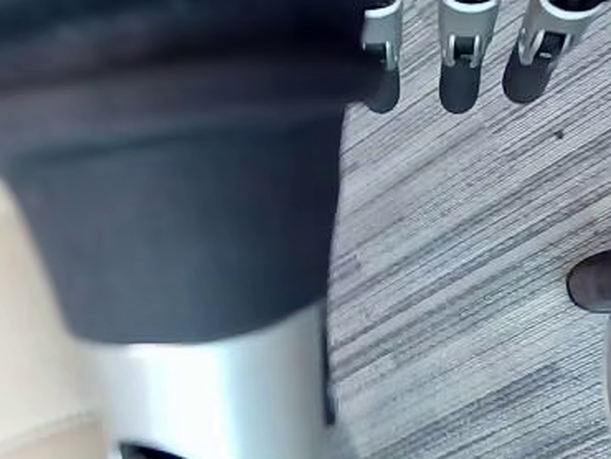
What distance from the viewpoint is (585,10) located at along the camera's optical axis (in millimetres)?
109

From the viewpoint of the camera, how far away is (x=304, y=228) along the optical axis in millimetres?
54

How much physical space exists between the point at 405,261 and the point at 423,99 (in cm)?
21.8

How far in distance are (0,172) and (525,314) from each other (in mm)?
565

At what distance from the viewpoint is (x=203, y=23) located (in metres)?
0.05

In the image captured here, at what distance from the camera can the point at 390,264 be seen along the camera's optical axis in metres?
0.63

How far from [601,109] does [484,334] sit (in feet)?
0.96

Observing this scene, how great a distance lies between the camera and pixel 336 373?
25.51 inches

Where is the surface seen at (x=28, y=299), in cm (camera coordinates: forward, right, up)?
(44.8, -22.4, -5.7)

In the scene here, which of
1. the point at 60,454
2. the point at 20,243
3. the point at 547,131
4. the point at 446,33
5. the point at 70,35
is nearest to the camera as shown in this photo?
the point at 70,35

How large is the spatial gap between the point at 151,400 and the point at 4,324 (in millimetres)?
434

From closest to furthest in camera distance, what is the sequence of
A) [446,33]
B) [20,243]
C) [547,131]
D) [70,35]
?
[70,35], [446,33], [20,243], [547,131]

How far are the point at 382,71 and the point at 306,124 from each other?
0.02 metres

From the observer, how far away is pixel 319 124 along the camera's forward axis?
0.175ft

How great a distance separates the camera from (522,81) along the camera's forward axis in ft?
0.51

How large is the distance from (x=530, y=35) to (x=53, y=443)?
16.46 inches

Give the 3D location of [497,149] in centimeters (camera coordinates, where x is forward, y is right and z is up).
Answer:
(58.2, 23.5, 9.9)

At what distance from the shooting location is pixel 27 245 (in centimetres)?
46.9

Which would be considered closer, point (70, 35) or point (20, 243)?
point (70, 35)

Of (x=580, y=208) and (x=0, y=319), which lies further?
(x=580, y=208)

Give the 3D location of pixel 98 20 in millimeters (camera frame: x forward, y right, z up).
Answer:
(47, -18, 19)

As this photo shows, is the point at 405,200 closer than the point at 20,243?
No

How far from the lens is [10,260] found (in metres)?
0.46
